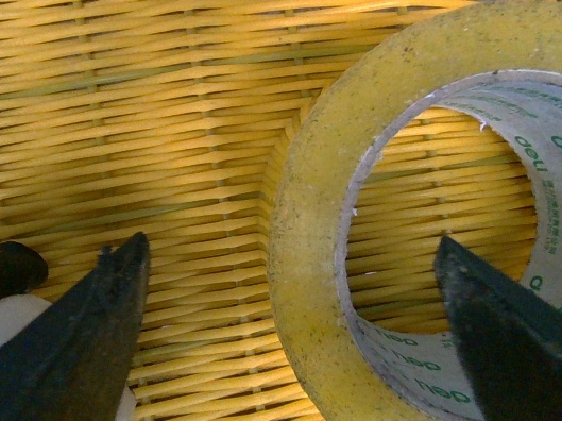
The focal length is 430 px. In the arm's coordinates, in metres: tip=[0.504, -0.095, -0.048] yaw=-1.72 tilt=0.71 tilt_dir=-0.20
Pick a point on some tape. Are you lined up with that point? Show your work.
Tape: at (499, 62)
Going straight down, the gripper lands at: (291, 249)
Offset right in the picture ≈ 0.042 m
Offset up in the picture ≈ 0.040 m
Picture right, in the arm's axes = (cos(yaw), sin(yaw)) = (cos(-1.72), sin(-1.72)) = (-0.149, -0.989)
Picture up, in the arm's axes = (-sin(yaw), cos(yaw)) = (0.989, -0.149)
Move = offset right * picture right + offset up * picture up = 0.042 * (-0.149, -0.989) + 0.040 * (0.989, -0.149) = (0.033, -0.047) m
New position = tip + move = (0.504, -0.095) + (0.033, -0.047) = (0.537, -0.142) m
Distance to move = sqrt(0.033^2 + (-0.047)^2) = 0.057 m
Lined up (within 0.02 m)? 0.057 >= 0.02, so no
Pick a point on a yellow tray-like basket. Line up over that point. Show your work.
Yellow tray-like basket: at (117, 94)
Going straight down, the gripper lands at: (291, 249)
Offset right in the picture ≈ -0.052 m
Offset up in the picture ≈ 0.048 m
Picture right, in the arm's axes = (cos(yaw), sin(yaw)) = (cos(-1.72), sin(-1.72)) = (-0.149, -0.989)
Picture up, in the arm's axes = (-sin(yaw), cos(yaw)) = (0.989, -0.149)
Move = offset right * picture right + offset up * picture up = -0.052 * (-0.149, -0.989) + 0.048 * (0.989, -0.149) = (0.055, 0.044) m
New position = tip + move = (0.504, -0.095) + (0.055, 0.044) = (0.559, -0.051) m
Distance to move = sqrt(0.055^2 + 0.044^2) = 0.070 m
Lined up already (within 0.02 m)? 0.070 >= 0.02, so no
